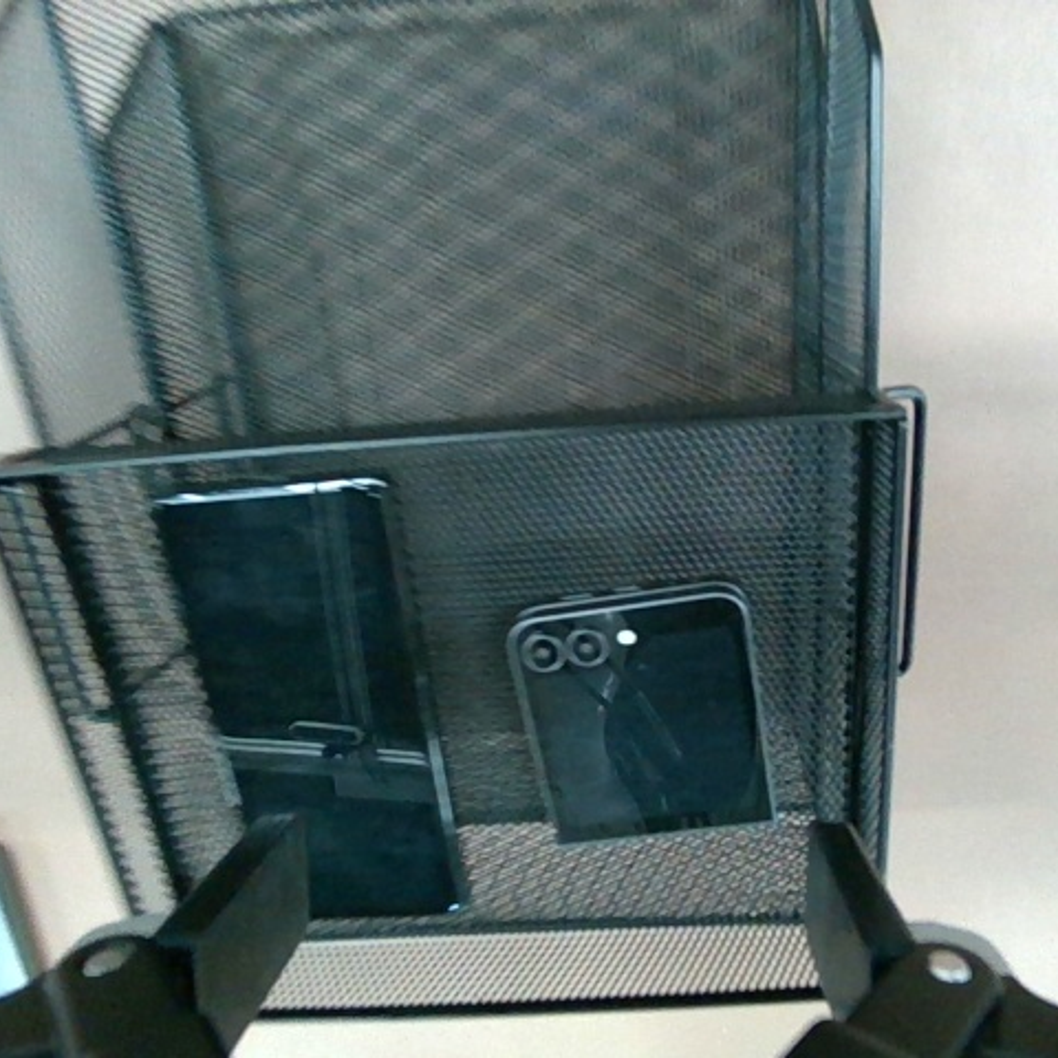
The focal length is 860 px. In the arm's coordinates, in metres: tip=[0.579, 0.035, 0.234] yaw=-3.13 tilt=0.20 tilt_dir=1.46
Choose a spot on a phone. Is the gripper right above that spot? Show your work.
Phone: pixel (638, 682)
Spot straight below the gripper: (590, 621)
Gap right in the picture ≈ 0.015 m
Gap up in the picture ≈ -0.021 m
Picture right, in the arm's axes = (cos(yaw), sin(yaw)) = (cos(-3.13), sin(-3.13)) = (-1.000, -0.012)
Picture up, in the arm's axes = (-sin(yaw), cos(yaw)) = (0.012, -1.000)
Move = gap right × picture right + gap up × picture up = 0.015 × (-1.000, -0.012) + (-0.021) × (0.012, -1.000) = (-0.015, 0.021) m
New position = tip + move = (0.579, 0.035) + (-0.015, 0.021) = (0.564, 0.056) m
Length of the move = √((-0.015)² + 0.021²) = 0.026 m
Lined up (within 0.02 m)? 0.026 ≥ 0.02, so no
